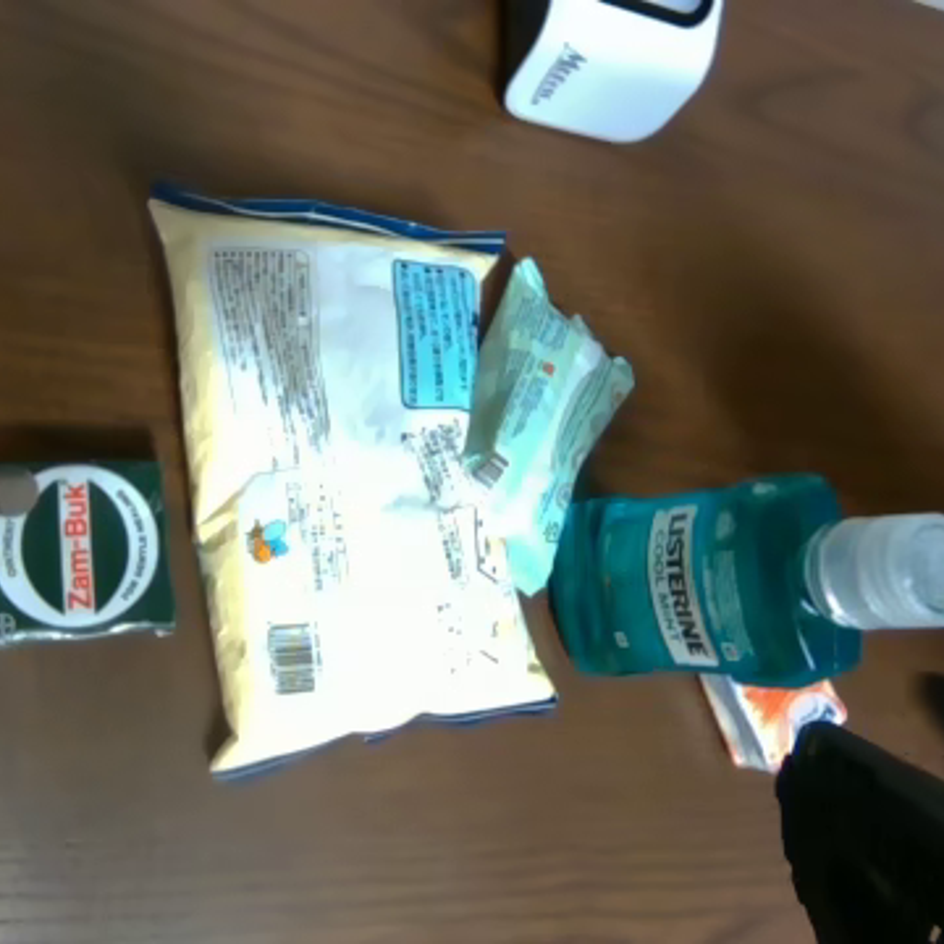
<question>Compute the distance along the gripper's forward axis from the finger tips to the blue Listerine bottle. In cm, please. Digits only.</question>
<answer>17.3</answer>
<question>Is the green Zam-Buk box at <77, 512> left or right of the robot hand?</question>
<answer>left</answer>
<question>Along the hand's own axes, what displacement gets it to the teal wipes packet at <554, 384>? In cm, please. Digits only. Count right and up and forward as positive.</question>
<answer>(7.9, -5.3, 27.0)</answer>
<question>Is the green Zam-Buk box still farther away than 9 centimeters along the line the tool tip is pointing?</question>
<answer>yes</answer>
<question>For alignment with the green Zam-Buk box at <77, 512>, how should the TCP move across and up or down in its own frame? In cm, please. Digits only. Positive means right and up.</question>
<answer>(-9.9, -6.9)</answer>
